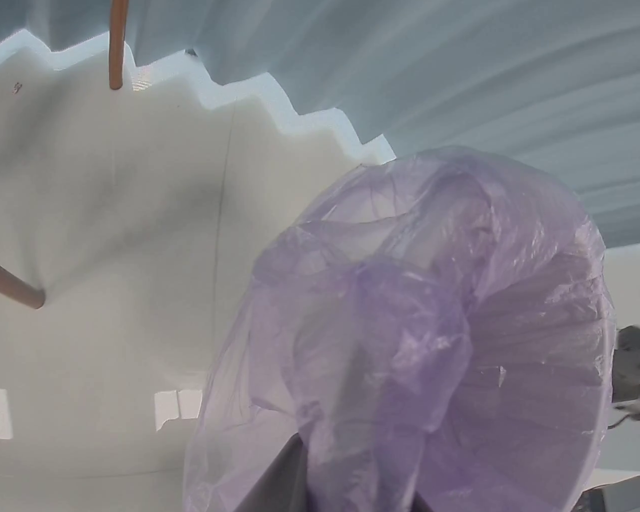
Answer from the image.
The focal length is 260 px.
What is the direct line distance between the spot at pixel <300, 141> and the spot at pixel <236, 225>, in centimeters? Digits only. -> 32.4
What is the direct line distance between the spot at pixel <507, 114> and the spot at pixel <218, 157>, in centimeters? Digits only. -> 72.5
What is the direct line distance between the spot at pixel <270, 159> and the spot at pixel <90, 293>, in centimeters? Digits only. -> 47.1
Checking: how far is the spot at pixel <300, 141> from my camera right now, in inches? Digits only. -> 27.1
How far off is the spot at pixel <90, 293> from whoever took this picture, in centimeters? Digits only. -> 33.0
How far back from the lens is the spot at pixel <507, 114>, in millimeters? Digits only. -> 567
